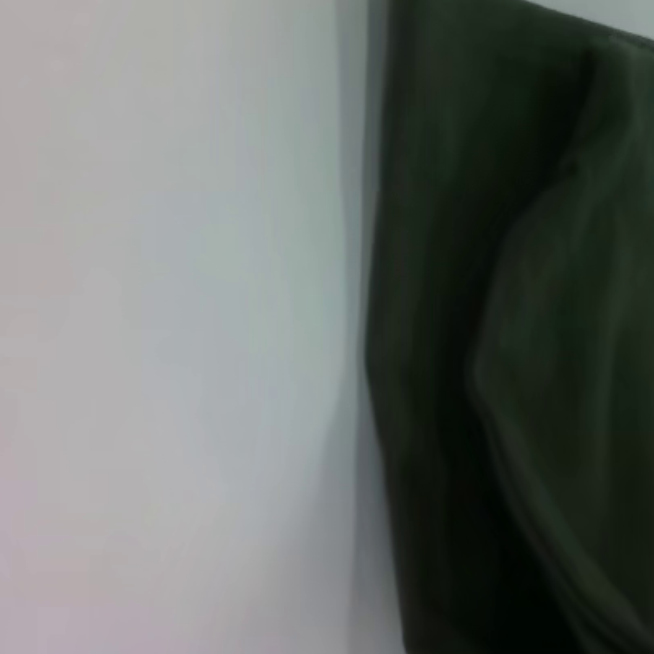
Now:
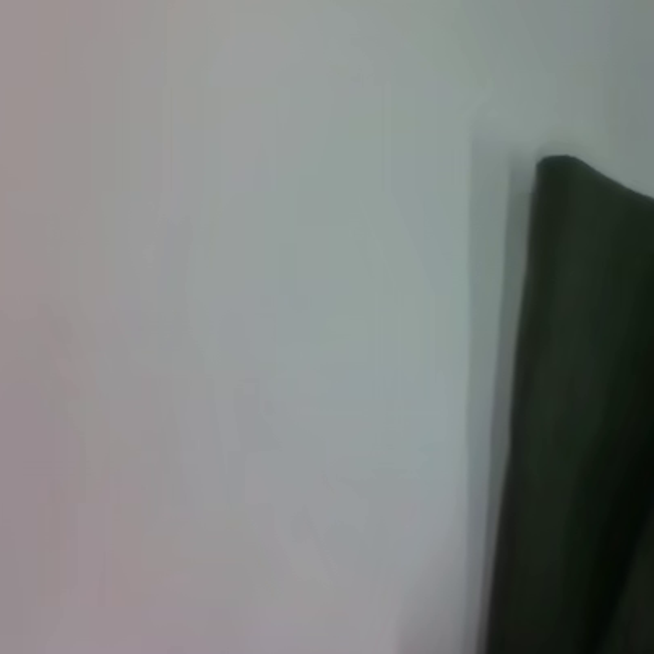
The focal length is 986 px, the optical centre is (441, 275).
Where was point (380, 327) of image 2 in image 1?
[261, 74]
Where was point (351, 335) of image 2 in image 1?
[235, 78]
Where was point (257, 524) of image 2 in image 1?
[159, 235]
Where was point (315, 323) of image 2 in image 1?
[202, 65]
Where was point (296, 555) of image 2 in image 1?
[196, 264]
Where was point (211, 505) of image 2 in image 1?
[116, 214]
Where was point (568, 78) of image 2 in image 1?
out of view
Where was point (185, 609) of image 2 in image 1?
[97, 301]
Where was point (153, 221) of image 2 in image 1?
out of view
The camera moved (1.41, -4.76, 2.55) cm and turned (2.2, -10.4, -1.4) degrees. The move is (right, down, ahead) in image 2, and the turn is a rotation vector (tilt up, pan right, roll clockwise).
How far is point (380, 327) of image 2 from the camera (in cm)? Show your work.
Match in image 1: (261, 74)
Lens distortion: small
Without the rotation = (261, 74) rotated by (-2.2, 10.4, 1.4) degrees = (447, 114)
Shift in y = 114 - 327 = -213 px
Pixels from centre = 114 - 275 = -161 px
Depth = (focal length * move down - pixels from centre * move ahead) / shift = (986 * (-4.76) - (-161) * 2.55) / (-213) = (-4693.36 - (-410.55)) / (-213) = -4282.81 / (-213) = 20.1 cm
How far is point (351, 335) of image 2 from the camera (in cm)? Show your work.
Match in image 1: (235, 78)
Lens distortion: small
Without the rotation = (235, 78) rotated by (-2.2, 10.4, 1.4) degrees = (422, 118)
Shift in y = 118 - 335 = -217 px
Pixels from centre = 118 - 275 = -157 px
Depth = (focal length * move down - pixels from centre * move ahead) / shift = (986 * (-4.76) - (-157) * 2.55) / (-217) = (-4693.36 - (-400.35)) / (-217) = -4293.01 / (-217) = 19.8 cm
